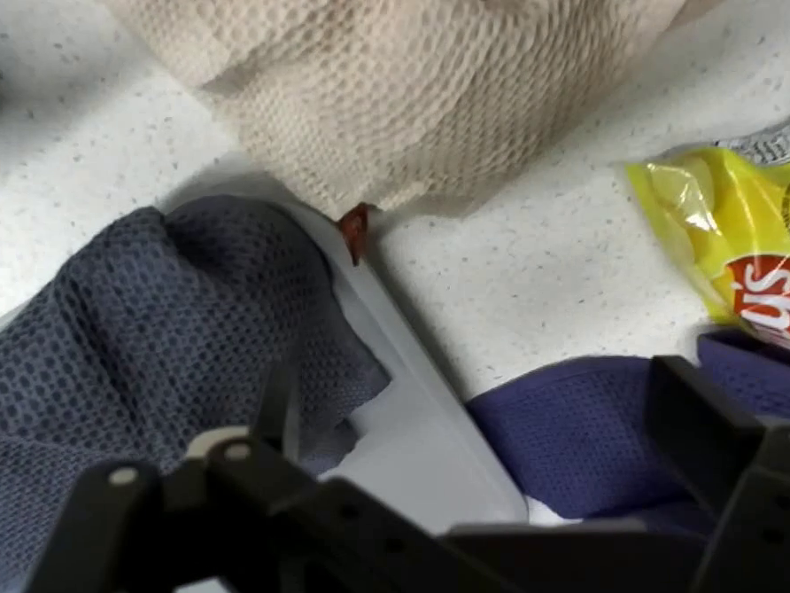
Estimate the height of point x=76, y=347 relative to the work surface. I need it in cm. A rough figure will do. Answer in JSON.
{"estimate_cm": 7}
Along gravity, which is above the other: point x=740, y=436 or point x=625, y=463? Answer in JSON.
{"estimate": "point x=740, y=436"}
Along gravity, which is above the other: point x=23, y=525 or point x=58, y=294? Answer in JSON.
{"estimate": "point x=58, y=294"}
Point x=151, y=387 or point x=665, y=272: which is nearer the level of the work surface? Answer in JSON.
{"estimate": "point x=665, y=272"}
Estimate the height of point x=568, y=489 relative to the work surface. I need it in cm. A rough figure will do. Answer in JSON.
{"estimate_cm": 2}
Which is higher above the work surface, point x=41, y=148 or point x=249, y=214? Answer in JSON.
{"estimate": "point x=249, y=214"}
